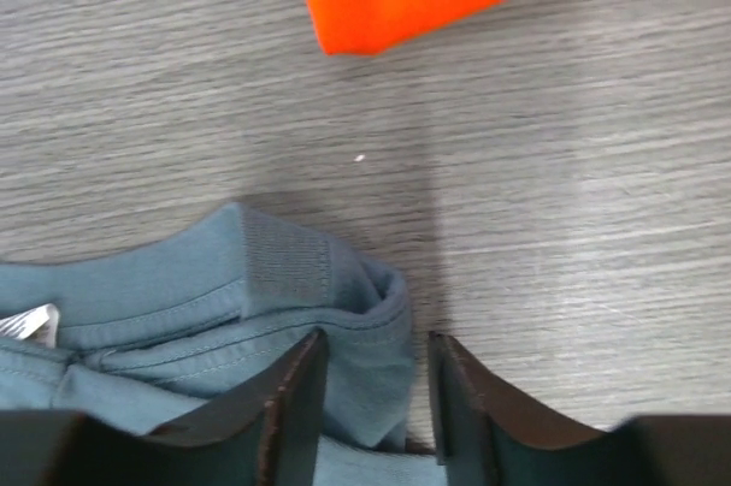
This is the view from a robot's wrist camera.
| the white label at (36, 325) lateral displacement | 11 centimetres left |
